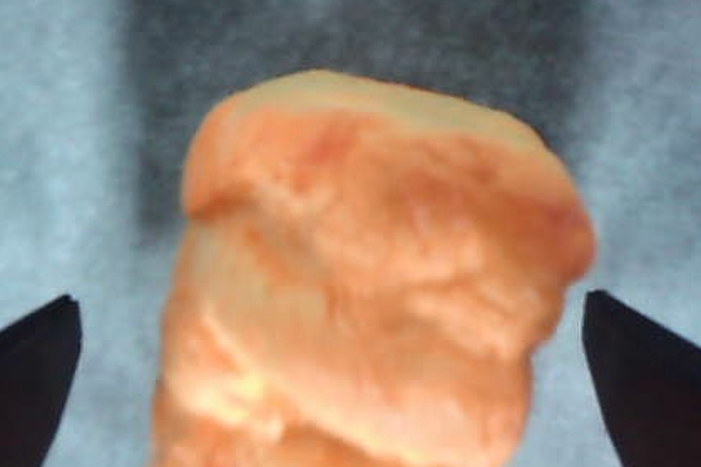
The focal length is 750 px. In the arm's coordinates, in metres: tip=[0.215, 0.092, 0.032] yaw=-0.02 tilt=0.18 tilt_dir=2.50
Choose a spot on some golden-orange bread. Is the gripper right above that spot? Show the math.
Golden-orange bread: at (388, 238)
Going straight down, the gripper lands at: (335, 317)
Offset right in the picture: about 0.009 m
Offset up in the picture: about 0.027 m
Picture right, in the arm's axes = (cos(yaw), sin(yaw)) = (cos(-0.02), sin(-0.02)) = (1.000, -0.020)
Picture up, in the arm's axes = (-sin(yaw), cos(yaw)) = (0.020, 1.000)
Move = offset right * picture right + offset up * picture up = 0.009 * (1.000, -0.020) + 0.027 * (0.020, 1.000) = (0.010, 0.027) m
Target = tip + move = (0.215, 0.092) + (0.010, 0.027) = (0.225, 0.119) m
Distance to move = sqrt(0.010^2 + 0.027^2) = 0.029 m
Lined up (within 0.02 m)? 0.029 >= 0.02, so no
